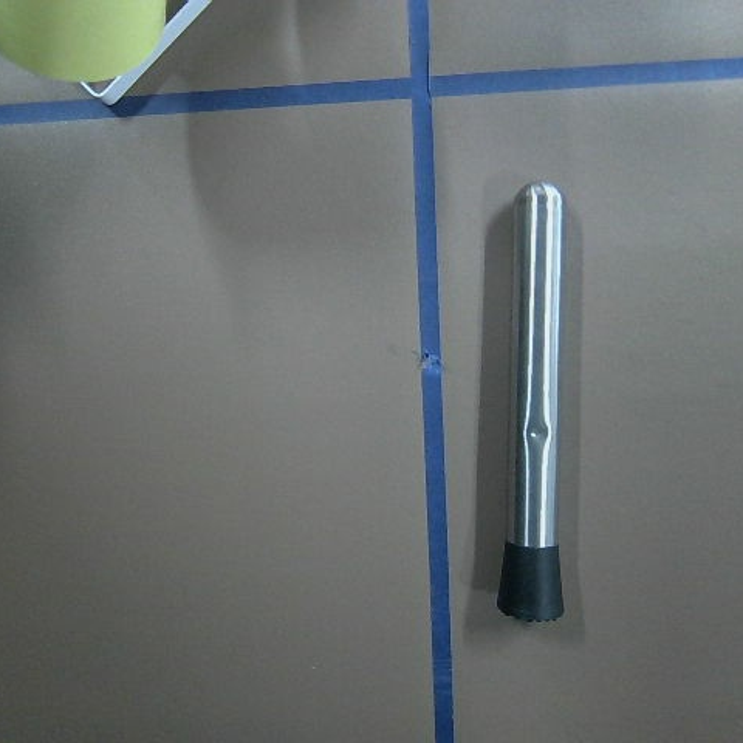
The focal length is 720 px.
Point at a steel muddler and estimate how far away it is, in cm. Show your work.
Pixel: (533, 401)
Edges: (530, 184), (530, 621)
Size in the image = 621 - 184 = 437 px
Actual size ≈ 20.5 cm
Depth = focal length × actual size / size in the image = 720 × 20.5 / 437 = 33.8 cm
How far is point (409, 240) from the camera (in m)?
0.36
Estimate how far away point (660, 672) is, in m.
0.37
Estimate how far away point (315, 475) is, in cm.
36.8
